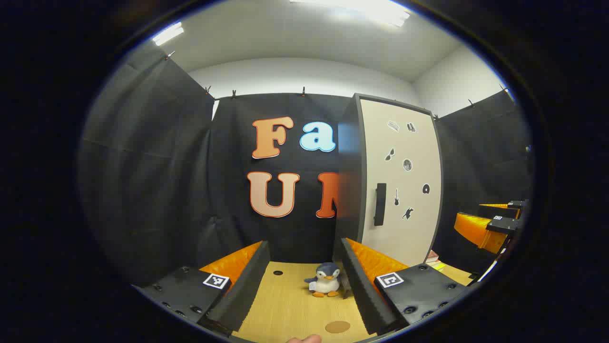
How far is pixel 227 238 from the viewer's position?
2.809 ft

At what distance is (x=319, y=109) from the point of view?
102.9cm

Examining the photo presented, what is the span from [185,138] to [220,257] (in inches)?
35.36

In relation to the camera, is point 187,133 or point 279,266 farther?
point 279,266

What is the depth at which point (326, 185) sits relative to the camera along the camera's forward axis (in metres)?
0.898

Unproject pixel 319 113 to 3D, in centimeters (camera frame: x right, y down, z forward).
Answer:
(12.4, -49.0, 102.3)

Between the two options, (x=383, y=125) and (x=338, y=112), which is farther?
(x=338, y=112)

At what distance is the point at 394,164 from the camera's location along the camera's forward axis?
1.485 ft

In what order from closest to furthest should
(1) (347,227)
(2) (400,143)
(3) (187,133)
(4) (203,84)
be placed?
(2) (400,143)
(1) (347,227)
(3) (187,133)
(4) (203,84)

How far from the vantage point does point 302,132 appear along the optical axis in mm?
986

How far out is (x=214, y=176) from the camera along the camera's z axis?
87.9cm

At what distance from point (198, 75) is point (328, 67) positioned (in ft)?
5.371

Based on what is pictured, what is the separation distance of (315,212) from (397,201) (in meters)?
0.545

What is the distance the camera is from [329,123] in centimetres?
101.0

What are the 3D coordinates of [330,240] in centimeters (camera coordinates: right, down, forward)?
(17.9, 49.0, 87.3)

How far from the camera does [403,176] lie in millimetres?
449

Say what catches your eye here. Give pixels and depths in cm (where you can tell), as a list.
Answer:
- dark vertical handle (379, 204): 41.0 cm
- small penguin plush (326, 280): 49.7 cm
- person (307, 342)
- round brown coaster (337, 327)
- cabinet (349, 181): 57.4 cm

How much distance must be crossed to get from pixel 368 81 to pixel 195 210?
85.59 inches
